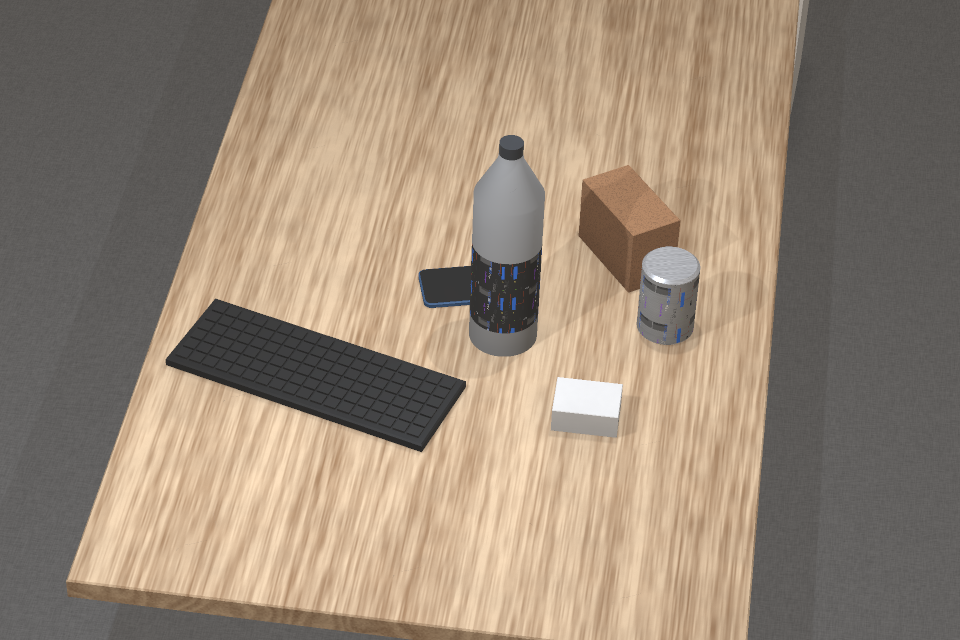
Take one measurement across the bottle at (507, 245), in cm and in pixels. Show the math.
Real size ≈ 8.5 cm
Endpoints: (472, 244), (541, 247)
Apparent size = √((541 - 472)² + (247 - 244)²) = 69 px
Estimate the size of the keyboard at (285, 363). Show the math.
Real size ≈ 35.7 cm
Endpoints: (188, 331), (444, 417)
Apparent size = √((444 - 188)² + (417 - 331)²) = 270 px
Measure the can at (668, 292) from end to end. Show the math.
Real size ≈ 12.7 cm
Endpoints: (663, 344), (673, 247)
Apparent size = √((673 - 663)² + (344 - 247)²) = 98 px
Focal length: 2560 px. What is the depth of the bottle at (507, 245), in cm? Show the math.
Depth = focal length × real size / apparent size = 2560 × 8.5 / 69 = 315.4 cm
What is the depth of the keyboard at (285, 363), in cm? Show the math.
Depth = focal length × real size / apparent size = 2560 × 35.7 / 270 = 338.5 cm
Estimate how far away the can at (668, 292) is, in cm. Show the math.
Depth = focal length × real size / apparent size = 2560 × 12.7 / 98 = 331.8 cm
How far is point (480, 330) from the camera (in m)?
3.26
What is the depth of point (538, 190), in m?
3.13
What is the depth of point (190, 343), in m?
3.25
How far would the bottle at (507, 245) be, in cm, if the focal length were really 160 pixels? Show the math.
Depth = focal length × real size / apparent size = 160 × 8.5 / 69 = 19.7 cm
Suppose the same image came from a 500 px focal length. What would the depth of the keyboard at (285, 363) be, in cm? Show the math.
Depth = focal length × real size / apparent size = 500 × 35.7 / 270 = 66.1 cm
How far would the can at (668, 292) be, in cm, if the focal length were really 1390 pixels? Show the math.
Depth = focal length × real size / apparent size = 1390 × 12.7 / 98 = 180.1 cm
